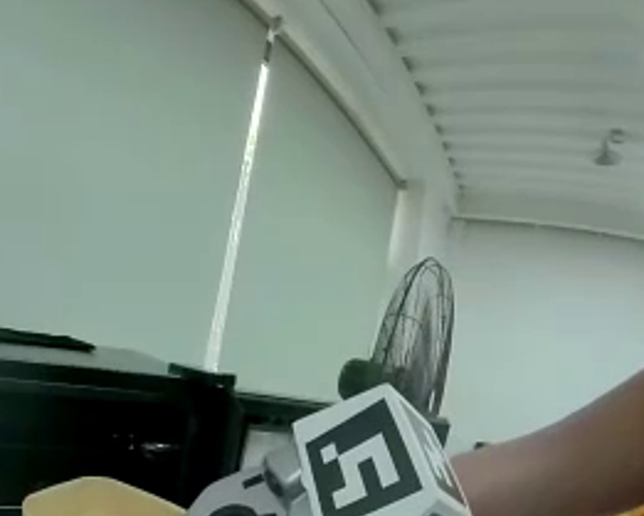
Range to the spot at (x=302, y=75) (metres)? Round it. Leave out the unit.

2.1

Let me know the depth of the spot at (x=186, y=220). Use metres. Round it. Leave out the unit.

1.4

Is the spot at (x=70, y=272) or the spot at (x=173, y=70) the nearer one?

spot at (x=70, y=272)

Give me the range from the camera to the spot at (x=151, y=265). Use metres. Round it. Leave out the unit.

1.2

What's the distance to the spot at (x=154, y=225) from the camera position (metres)? Round it. Leave out the unit.

1.3

From the camera, how far is the spot at (x=322, y=285) (metres)? Round it. Leave out the unit.

2.3

